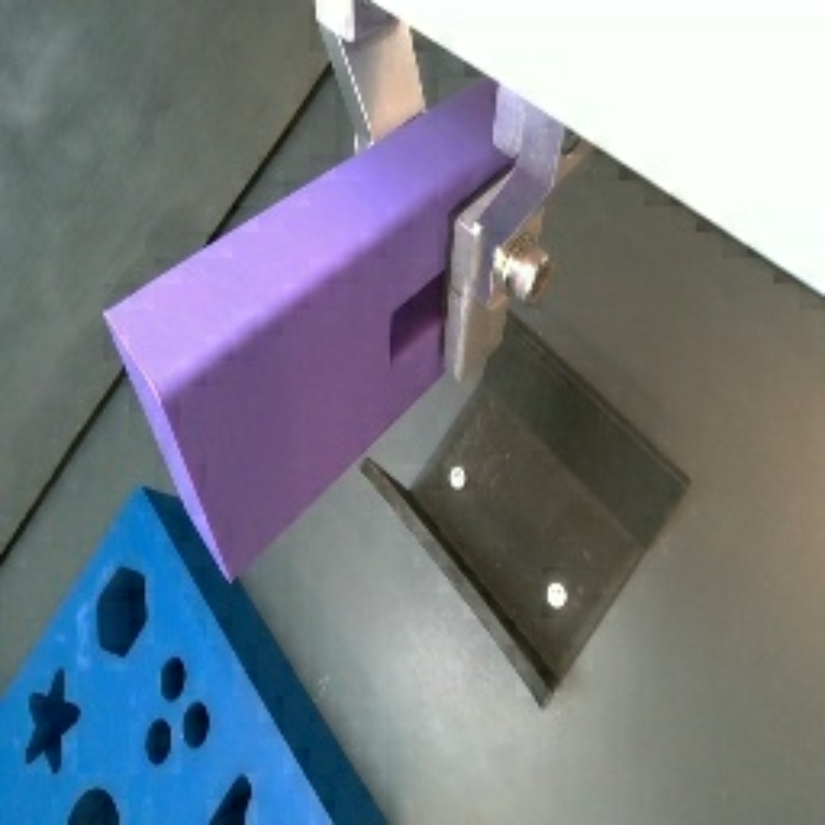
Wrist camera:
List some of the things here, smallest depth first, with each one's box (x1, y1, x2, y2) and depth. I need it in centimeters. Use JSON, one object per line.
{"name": "black metal bracket", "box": [361, 316, 690, 706], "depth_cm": 29.2}
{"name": "blue shape sorting board", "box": [0, 490, 383, 825], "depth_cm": 29.8}

